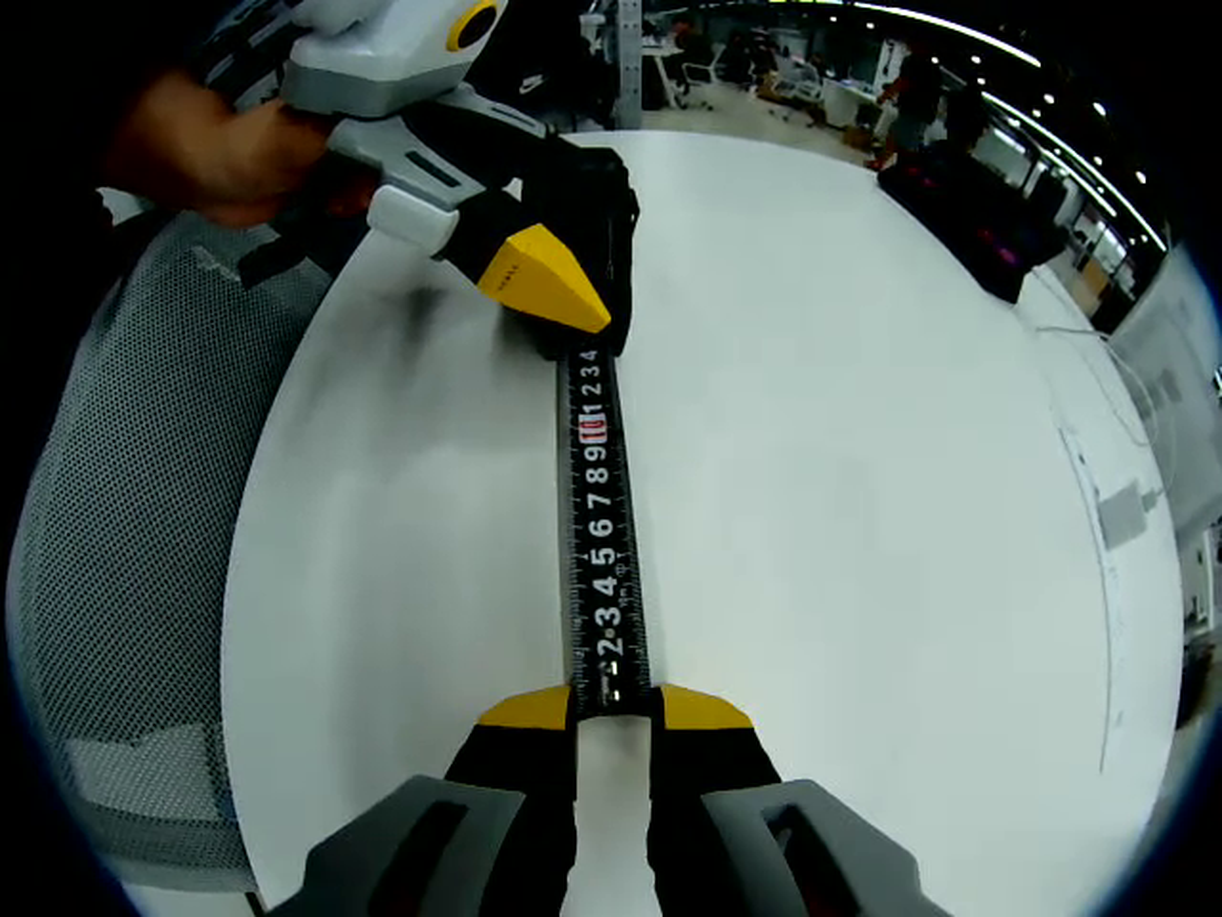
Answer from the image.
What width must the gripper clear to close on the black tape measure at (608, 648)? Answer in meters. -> 0.020 meters
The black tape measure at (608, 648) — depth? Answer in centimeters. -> 11.1 centimeters.
